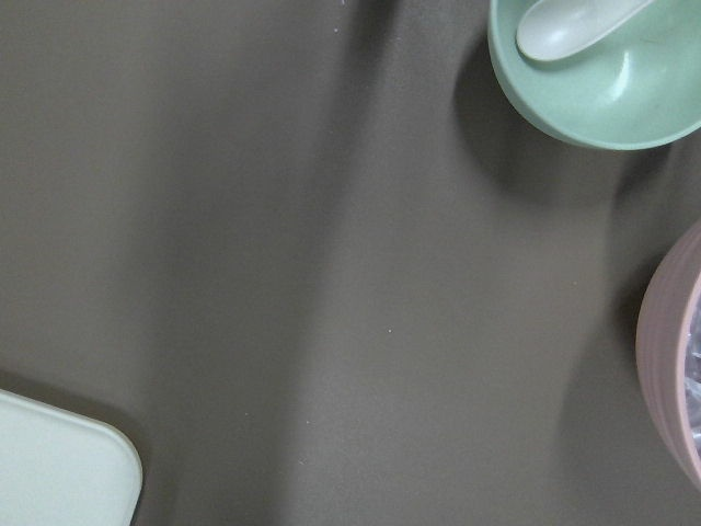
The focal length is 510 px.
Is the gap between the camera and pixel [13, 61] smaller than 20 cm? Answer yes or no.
no
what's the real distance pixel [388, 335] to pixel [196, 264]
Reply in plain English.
The Euclidean distance from pixel [388, 335] to pixel [196, 264] measures 12.2 cm.
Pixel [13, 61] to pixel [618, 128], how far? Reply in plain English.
The distance from pixel [13, 61] to pixel [618, 128] is 34.9 cm.
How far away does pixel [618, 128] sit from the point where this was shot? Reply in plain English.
Pixel [618, 128] lies at roughly 27.7 cm from the camera.
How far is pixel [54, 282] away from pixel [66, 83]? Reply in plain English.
The Euclidean distance from pixel [54, 282] to pixel [66, 83] measures 11.7 cm.
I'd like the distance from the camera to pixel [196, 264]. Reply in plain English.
The depth of pixel [196, 264] is 30.1 cm.
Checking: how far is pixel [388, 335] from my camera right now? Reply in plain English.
From the viewpoint of this photo, pixel [388, 335] is 30.3 cm away.
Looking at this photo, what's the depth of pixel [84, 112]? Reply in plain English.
Pixel [84, 112] appears at a camera distance of 29.8 cm.
